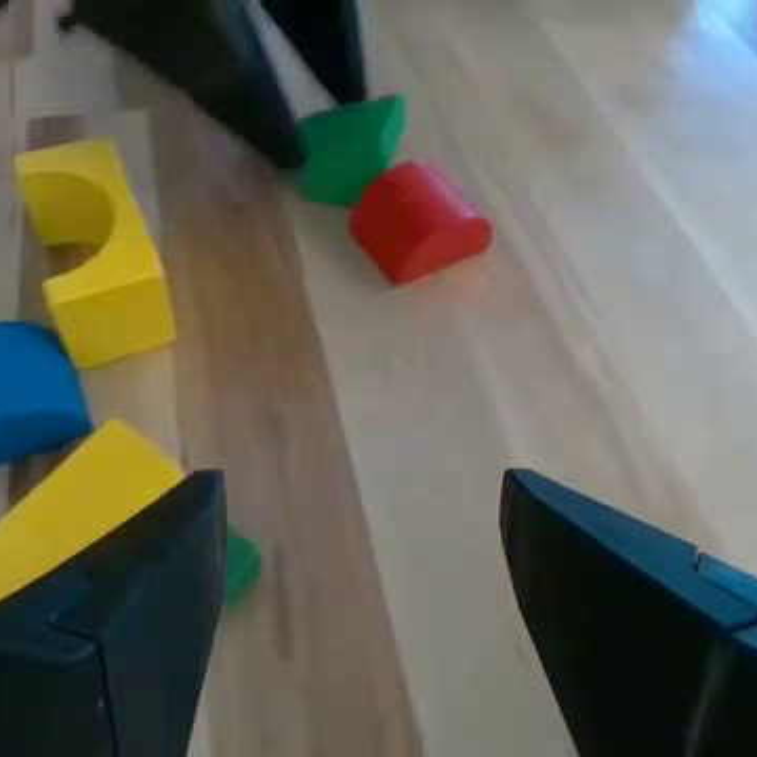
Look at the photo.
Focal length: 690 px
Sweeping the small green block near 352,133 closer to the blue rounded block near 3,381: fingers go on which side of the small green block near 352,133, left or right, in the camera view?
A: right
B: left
A

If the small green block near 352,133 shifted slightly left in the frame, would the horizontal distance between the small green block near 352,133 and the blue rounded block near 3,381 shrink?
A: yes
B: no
A

